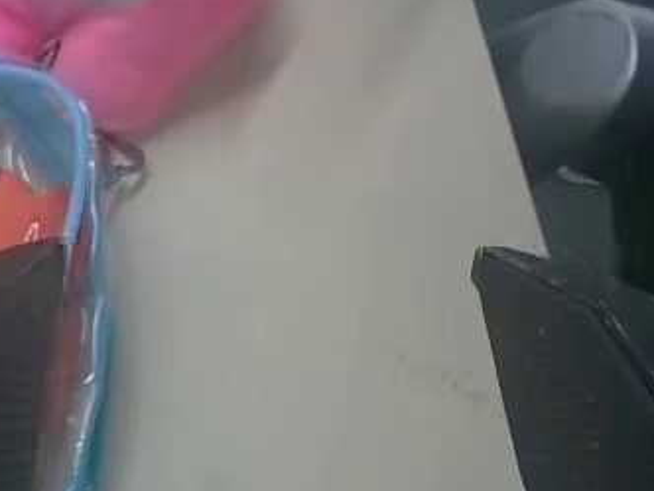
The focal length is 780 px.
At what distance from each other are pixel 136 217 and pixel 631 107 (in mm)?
295

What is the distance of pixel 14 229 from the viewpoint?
0.181 m

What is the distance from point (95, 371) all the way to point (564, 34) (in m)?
0.346

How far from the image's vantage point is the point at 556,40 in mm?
438

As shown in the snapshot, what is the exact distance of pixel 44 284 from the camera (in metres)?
0.086

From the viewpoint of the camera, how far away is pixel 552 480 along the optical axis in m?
0.086

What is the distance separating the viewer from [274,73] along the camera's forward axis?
0.760ft

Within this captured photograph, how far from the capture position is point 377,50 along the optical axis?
245mm

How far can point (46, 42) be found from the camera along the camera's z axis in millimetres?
207

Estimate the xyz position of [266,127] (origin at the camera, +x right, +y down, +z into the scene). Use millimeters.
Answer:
(-18, -34, 222)

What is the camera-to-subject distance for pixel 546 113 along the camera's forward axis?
0.443 m

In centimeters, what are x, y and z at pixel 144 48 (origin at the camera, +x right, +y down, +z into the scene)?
(-4.9, -5.3, 20.5)

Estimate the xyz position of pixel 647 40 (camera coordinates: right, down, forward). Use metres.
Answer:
(0.156, -0.101, 0.400)

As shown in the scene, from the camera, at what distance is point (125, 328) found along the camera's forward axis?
18.7 cm

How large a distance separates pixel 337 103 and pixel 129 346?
0.316ft
